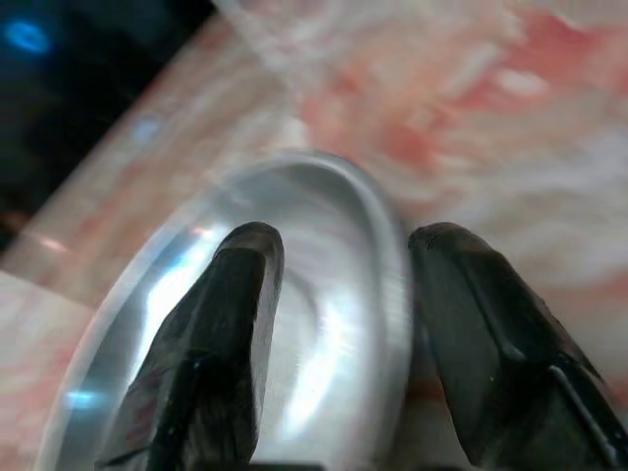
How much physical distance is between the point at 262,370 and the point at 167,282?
16.0 centimetres

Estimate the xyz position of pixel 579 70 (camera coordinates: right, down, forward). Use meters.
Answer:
(0.103, -0.063, 0.153)

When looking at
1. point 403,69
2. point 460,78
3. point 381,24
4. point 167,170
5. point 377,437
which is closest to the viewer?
point 377,437

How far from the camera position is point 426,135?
19.0cm

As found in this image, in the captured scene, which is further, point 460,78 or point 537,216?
point 460,78

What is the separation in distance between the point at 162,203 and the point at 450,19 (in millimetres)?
298

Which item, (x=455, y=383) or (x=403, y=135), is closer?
(x=455, y=383)

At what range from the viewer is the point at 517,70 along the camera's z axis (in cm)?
17.6

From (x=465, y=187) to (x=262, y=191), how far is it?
9.8 cm

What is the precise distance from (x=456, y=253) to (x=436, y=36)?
0.679 feet

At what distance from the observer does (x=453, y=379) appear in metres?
0.076

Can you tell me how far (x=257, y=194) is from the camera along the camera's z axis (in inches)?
8.04

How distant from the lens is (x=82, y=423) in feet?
0.602

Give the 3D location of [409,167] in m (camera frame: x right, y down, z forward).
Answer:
(0.044, -0.030, 0.185)

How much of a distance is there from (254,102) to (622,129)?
0.319m

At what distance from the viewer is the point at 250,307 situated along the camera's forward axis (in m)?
0.066

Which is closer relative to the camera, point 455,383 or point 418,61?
point 455,383

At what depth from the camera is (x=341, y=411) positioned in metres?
0.125

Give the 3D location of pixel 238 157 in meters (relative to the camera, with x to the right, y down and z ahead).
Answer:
(-0.065, -0.063, 0.334)

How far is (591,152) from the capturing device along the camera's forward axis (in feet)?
0.432

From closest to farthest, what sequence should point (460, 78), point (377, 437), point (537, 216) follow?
point (377, 437) < point (537, 216) < point (460, 78)

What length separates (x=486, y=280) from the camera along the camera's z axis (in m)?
0.069

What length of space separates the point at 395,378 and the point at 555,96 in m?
0.127
